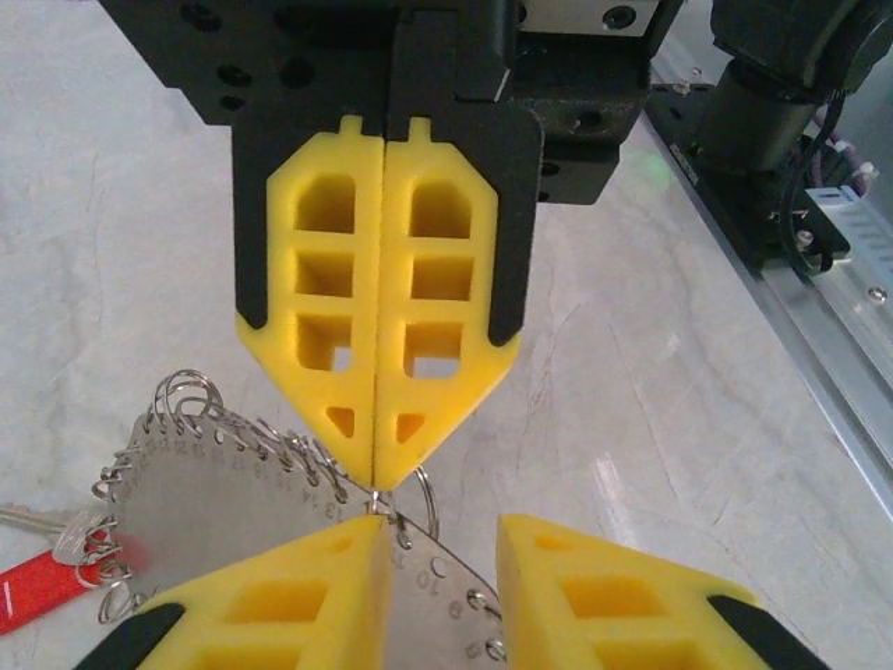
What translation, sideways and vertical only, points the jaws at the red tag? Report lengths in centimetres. left: 14.5 cm, then down: 9.4 cm
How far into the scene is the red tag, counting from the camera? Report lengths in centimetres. about 19.5 cm
